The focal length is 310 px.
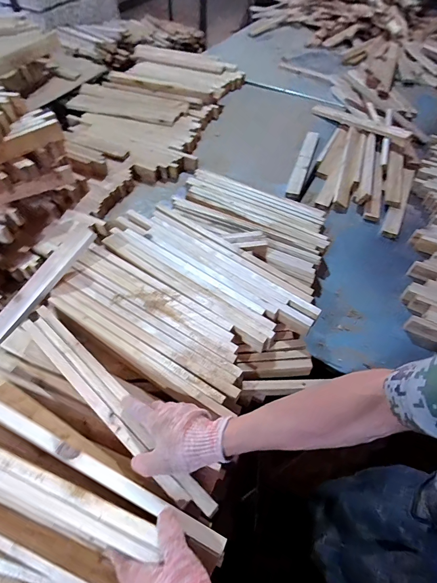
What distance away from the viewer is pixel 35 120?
0.829 m

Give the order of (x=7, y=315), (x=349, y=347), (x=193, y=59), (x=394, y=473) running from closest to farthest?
1. (x=394, y=473)
2. (x=7, y=315)
3. (x=349, y=347)
4. (x=193, y=59)

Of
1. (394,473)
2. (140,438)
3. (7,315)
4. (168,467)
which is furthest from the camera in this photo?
(7,315)

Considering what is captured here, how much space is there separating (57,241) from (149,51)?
1440mm

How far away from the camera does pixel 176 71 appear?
173.1cm

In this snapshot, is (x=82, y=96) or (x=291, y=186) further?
(x=82, y=96)

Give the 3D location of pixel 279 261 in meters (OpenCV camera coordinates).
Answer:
(0.172, -0.085, 0.887)

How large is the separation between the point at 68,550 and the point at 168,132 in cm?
133.5

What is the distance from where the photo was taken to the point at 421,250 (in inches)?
40.47

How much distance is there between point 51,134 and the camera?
86.2cm

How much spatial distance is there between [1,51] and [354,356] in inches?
76.84

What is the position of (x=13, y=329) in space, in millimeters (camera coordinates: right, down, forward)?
(-434, 81, 665)

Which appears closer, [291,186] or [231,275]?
[231,275]

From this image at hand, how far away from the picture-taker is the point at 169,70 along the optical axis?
1749mm

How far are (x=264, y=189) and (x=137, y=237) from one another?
63.7cm

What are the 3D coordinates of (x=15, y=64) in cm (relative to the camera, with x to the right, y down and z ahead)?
(-86.3, -96.3, 132.9)

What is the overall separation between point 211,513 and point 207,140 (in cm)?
142.1

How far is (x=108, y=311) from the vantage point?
2.222 ft

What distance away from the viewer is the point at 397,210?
1113mm

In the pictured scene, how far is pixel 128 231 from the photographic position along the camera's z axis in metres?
0.825

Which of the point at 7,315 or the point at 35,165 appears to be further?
the point at 35,165

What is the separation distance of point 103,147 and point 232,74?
838 millimetres

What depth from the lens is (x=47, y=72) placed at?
153.9 cm
